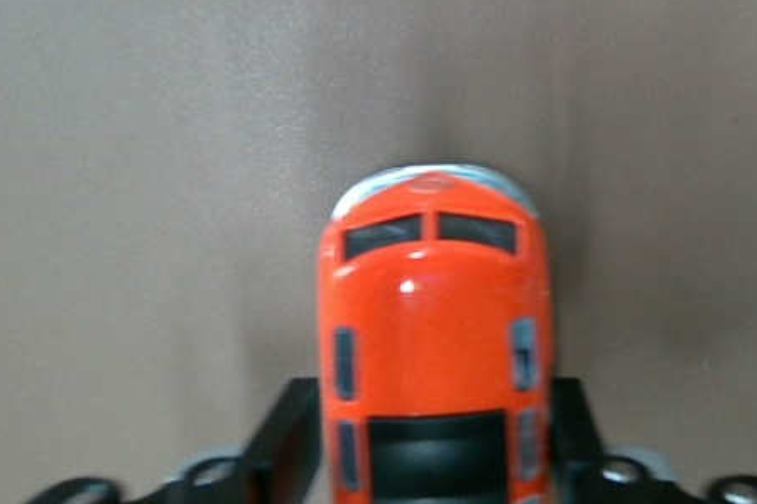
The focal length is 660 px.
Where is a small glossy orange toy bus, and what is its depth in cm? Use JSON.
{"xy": [436, 347], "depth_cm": 12.2}
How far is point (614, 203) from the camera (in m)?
0.17
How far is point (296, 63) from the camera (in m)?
0.17
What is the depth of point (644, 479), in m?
0.11
